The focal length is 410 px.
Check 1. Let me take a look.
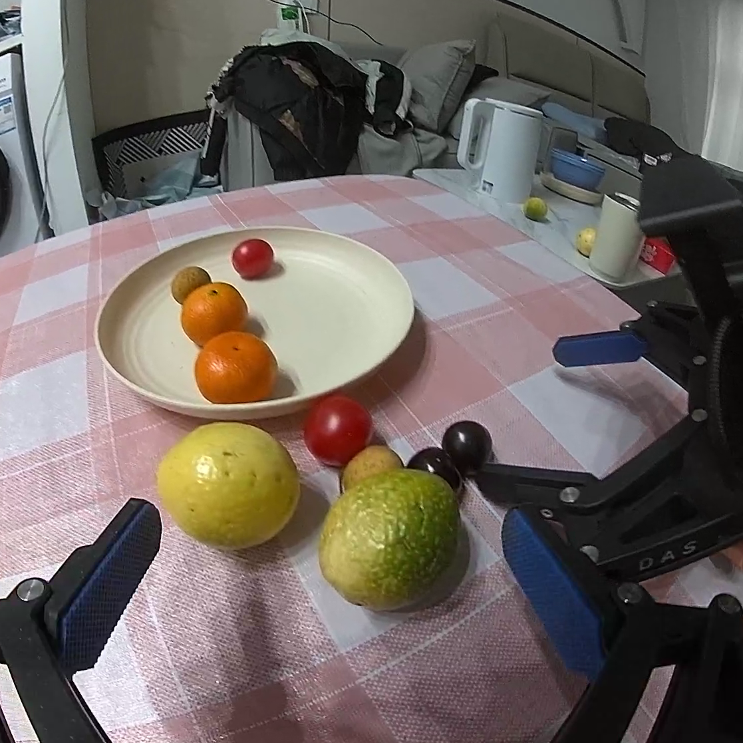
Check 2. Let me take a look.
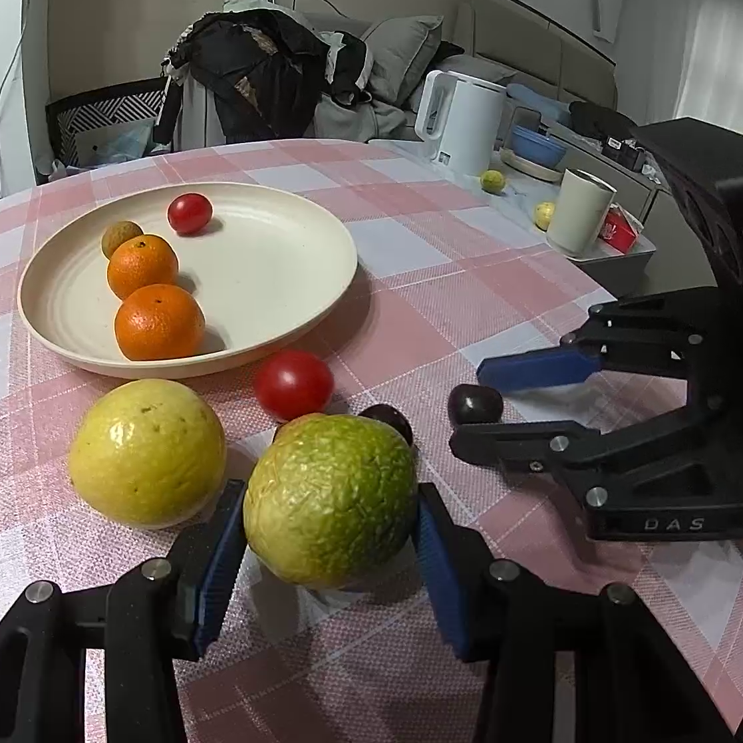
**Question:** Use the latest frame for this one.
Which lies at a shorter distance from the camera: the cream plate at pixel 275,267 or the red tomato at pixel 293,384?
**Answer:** Pretty sure it's the red tomato.

